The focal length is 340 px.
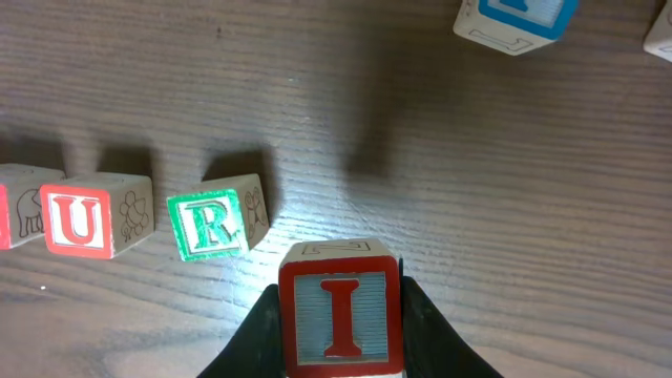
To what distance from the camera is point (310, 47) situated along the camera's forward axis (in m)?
0.147

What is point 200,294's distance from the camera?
17.8cm

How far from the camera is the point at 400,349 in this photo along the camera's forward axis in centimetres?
8.4

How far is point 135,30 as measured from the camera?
15.1 centimetres

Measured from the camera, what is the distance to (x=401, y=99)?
0.487ft

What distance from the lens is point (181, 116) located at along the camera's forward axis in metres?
0.158

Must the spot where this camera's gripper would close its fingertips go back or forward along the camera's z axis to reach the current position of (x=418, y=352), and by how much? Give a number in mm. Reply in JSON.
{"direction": "back", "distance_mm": 22}

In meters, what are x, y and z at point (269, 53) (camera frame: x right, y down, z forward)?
(-0.028, -0.059, 0.149)

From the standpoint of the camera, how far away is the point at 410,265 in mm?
165

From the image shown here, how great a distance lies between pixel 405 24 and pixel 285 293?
0.118m

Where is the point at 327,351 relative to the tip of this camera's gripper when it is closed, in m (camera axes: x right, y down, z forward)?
(-0.001, 0.006, -0.011)

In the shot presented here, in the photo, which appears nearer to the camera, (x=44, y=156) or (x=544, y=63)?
(x=544, y=63)

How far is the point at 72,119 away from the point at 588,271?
25.5 centimetres

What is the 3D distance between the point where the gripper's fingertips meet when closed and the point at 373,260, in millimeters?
22

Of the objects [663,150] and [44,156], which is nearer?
[663,150]

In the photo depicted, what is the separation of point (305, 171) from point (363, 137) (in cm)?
3.1

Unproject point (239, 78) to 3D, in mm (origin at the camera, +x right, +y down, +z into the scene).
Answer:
(-41, -49, 152)

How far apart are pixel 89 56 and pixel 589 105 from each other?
22.2 cm

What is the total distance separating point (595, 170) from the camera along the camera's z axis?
0.148m

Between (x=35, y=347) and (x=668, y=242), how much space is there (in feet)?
1.087

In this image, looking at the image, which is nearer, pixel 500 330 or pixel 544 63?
pixel 544 63

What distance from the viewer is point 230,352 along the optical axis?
62mm

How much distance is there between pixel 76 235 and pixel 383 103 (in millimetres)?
142

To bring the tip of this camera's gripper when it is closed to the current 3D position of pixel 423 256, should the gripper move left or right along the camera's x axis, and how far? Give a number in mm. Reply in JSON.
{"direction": "right", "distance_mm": 44}

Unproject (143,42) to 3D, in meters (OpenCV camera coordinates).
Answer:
(-0.085, -0.065, 0.152)
